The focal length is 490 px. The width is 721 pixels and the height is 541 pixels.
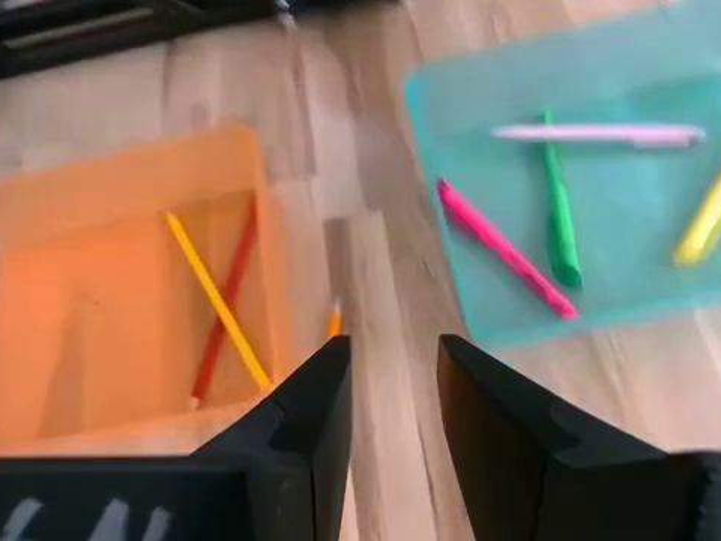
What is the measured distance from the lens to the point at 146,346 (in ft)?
1.130

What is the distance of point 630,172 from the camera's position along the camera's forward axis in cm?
34.8

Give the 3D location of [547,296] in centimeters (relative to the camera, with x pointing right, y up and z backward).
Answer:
(12.0, -1.7, -31.4)

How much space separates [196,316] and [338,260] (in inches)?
4.34

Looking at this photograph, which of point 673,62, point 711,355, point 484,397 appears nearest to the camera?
point 484,397

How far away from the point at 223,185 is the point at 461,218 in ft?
0.600

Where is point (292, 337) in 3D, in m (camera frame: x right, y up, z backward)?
(-0.047, -0.046, -0.333)

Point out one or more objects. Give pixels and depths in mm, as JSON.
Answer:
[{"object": "magenta pen", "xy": [500, 247], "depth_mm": 330}, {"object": "green pen", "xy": [556, 218], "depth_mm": 329}, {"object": "yellow pencil", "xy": [218, 301], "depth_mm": 342}, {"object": "whitish pen", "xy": [598, 134], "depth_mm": 350}]

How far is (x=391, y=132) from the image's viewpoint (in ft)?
1.262

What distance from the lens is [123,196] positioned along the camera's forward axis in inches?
14.48

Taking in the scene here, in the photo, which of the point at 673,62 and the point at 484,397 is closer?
the point at 484,397

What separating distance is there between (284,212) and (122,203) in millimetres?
127

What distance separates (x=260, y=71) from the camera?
0.428 m

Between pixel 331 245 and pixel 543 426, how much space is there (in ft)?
0.971

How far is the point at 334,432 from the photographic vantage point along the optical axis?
7.2cm

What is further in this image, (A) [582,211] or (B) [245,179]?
(B) [245,179]

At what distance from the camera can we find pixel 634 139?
348mm

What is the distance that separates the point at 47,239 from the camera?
1.278 feet
